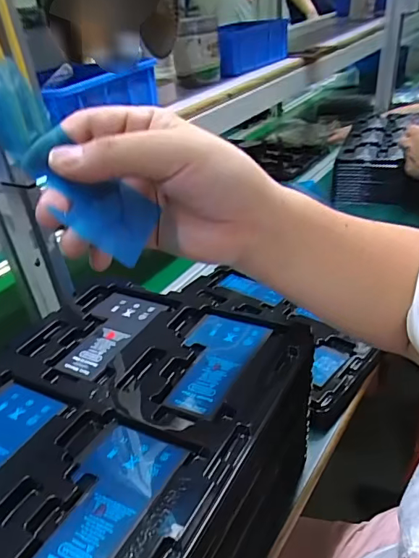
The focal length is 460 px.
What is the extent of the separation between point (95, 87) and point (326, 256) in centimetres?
37.5

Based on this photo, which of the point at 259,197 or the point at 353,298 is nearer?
the point at 259,197

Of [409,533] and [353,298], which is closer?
[409,533]

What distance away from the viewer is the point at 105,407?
11.48 inches

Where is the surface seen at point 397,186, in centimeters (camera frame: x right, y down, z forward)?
(35.1, -16.6, 89.6)

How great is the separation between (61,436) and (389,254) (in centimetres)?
25.3

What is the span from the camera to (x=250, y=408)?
0.289 m

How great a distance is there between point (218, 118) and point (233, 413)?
0.583 metres

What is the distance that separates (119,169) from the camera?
0.239 m

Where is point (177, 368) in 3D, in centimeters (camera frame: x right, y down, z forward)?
(-2.3, 6.5, 32.4)

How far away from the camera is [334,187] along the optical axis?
3.029ft

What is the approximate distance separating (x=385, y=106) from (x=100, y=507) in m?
1.486

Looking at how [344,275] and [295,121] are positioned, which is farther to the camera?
[295,121]

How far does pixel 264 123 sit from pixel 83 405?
119.8 cm

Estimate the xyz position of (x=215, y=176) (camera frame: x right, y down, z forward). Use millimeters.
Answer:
(3, -49, 241)

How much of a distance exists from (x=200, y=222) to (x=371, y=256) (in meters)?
0.131

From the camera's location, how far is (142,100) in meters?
0.664

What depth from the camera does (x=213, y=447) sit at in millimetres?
258

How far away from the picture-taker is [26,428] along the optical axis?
288mm

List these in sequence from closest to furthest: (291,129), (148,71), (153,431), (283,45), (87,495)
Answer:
(87,495)
(153,431)
(148,71)
(283,45)
(291,129)

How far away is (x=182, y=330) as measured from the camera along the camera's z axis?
0.361 meters

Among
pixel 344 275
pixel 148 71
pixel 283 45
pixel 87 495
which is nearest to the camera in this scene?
pixel 87 495

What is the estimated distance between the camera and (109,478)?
0.811 ft
